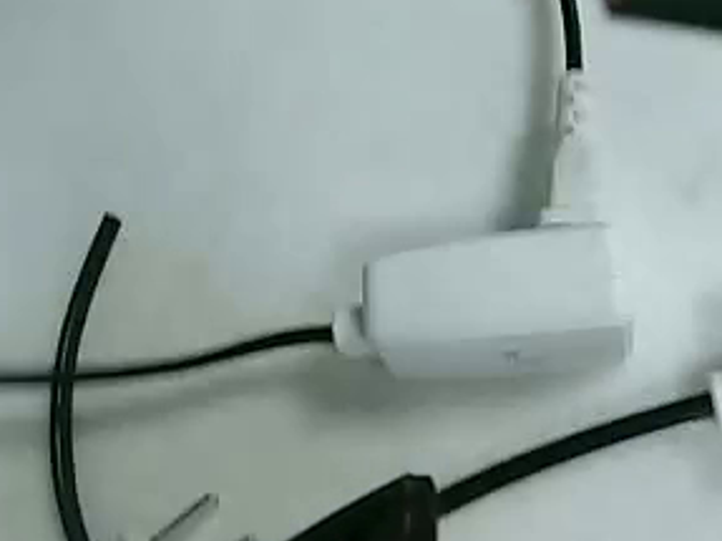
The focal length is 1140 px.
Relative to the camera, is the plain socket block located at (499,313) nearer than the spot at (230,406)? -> yes
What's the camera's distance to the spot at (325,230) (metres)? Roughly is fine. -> 0.26 metres or so.
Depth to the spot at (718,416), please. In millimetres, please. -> 211 millimetres from the camera.
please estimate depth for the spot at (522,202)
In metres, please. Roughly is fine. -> 0.25 metres or so.
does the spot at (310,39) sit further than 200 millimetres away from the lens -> yes
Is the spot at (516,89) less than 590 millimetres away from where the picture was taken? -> yes
